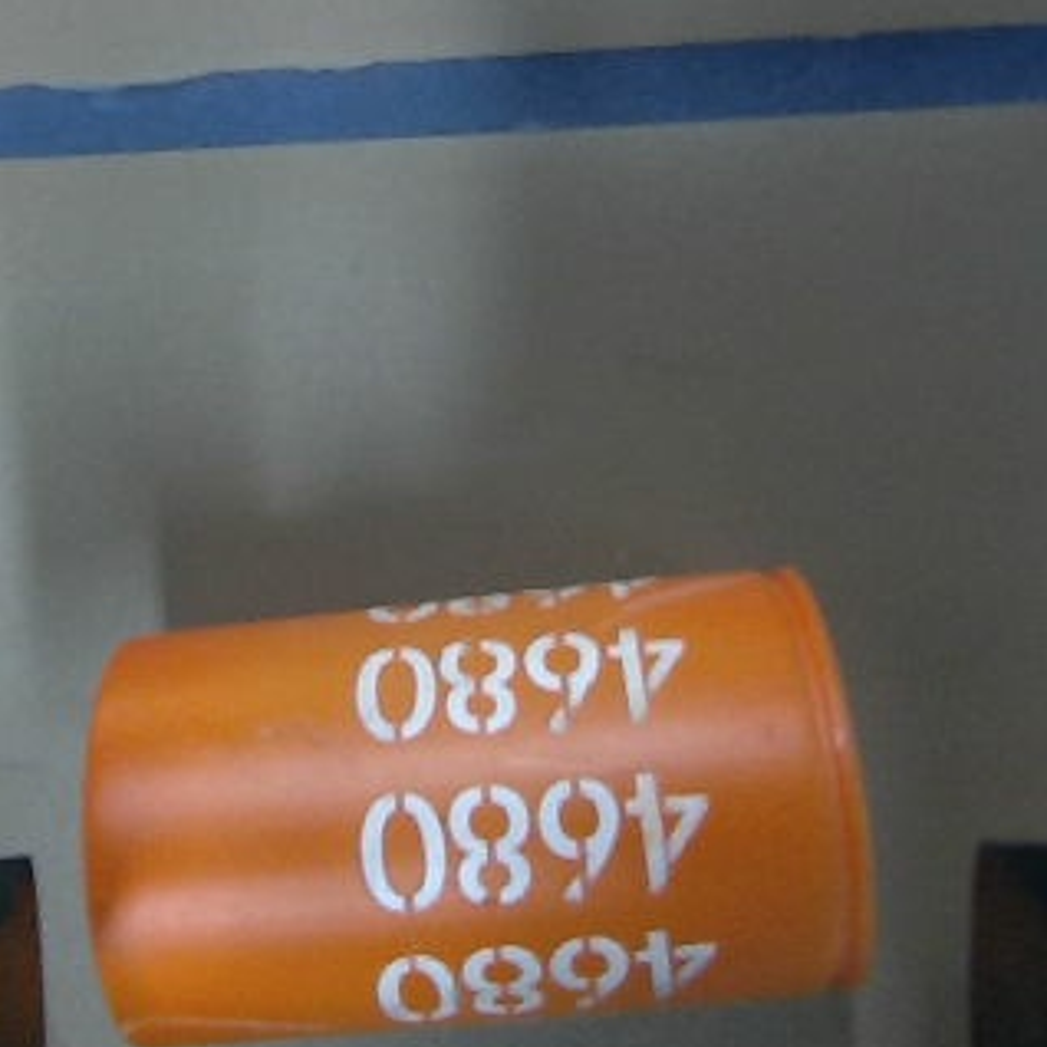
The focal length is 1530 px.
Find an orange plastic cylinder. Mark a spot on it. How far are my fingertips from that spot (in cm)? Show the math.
Where the fingertips would meet: at (492, 886), depth ≈ 16.0 cm
Orange plastic cylinder: at (531, 801), depth ≈ 15.7 cm
Ahead = object depth - fingertip depth = 15.7 - 16.0 = -0.3 cm
Right of the fingertips ≈ 0.4 cm
Down from the fingertips ≈ -1.0 cm
Total distance = √(ahead² + right² + down²) = √((-0.3)² + 0.4² + (-1.0)²) = 1.1 cm
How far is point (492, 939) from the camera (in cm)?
15.8
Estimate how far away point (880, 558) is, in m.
0.19
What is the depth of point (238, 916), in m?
0.16
